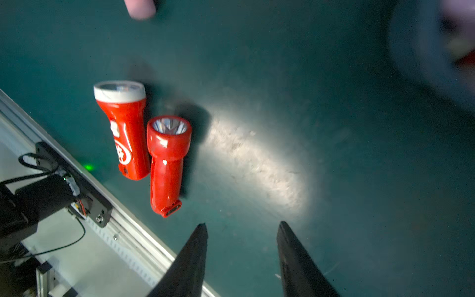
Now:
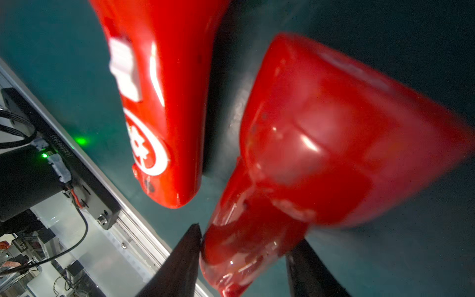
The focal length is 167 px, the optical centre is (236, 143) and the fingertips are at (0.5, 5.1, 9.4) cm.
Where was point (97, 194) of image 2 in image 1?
[98, 199]
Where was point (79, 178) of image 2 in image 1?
[85, 192]
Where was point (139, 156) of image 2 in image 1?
[120, 157]
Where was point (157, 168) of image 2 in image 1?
[127, 160]
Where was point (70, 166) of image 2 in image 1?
[80, 184]
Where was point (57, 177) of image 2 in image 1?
[71, 192]
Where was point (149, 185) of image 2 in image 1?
[125, 170]
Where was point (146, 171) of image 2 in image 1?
[123, 163]
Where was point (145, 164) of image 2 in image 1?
[123, 160]
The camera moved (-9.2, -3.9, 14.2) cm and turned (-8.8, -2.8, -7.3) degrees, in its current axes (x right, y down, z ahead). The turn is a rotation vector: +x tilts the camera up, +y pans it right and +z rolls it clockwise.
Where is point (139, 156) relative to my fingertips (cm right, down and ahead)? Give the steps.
In image 1: (120, 157)
Lens distortion: small
Corrected for the turn = (120, 157) rotated by (8.8, 2.8, 7.3) degrees = (132, 117)
Shift in y = 117 - 156 = -39 px
Pixels from centre = 117 - 143 = -26 px
Depth = (focal length * move down - pixels from centre * move ahead) / shift = (167 * (-3.9) - (-26) * 14.2) / (-39) = (-651.3 - (-369.2)) / (-39) = -282.1 / (-39) = 7.2 cm
Right of the camera = (x - centre x) * depth / focal length = (139 - 236) * 7.2 / 167 = -4.2 cm
Down from the camera = (y - centre y) * depth / focal length = (156 - 143) * 7.2 / 167 = 0.6 cm
From the fingertips = (right, down, depth) - fingertips = (-4.2, 0.6, 7.2) - (0.5, 5.1, 9.4) = (-4.7, -4.5, -2.2) cm
Between the fingers? no
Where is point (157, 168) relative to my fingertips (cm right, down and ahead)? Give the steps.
In image 1: (127, 160)
Lens distortion: small
Corrected for the turn = (127, 160) rotated by (8.8, 2.8, 7.3) degrees = (138, 121)
Shift in y = 121 - 168 = -47 px
Pixels from centre = 121 - 143 = -22 px
Depth = (focal length * move down - pixels from centre * move ahead) / shift = (167 * (-3.9) - (-22) * 14.2) / (-47) = (-651.3 - (-312.4)) / (-47) = -338.9 / (-47) = 7.2 cm
Right of the camera = (x - centre x) * depth / focal length = (157 - 236) * 7.2 / 167 = -3.4 cm
Down from the camera = (y - centre y) * depth / focal length = (168 - 143) * 7.2 / 167 = 1.1 cm
From the fingertips = (right, down, depth) - fingertips = (-3.4, 1.1, 7.2) - (0.5, 5.1, 9.4) = (-3.9, -4.0, -2.2) cm
Between the fingers? no
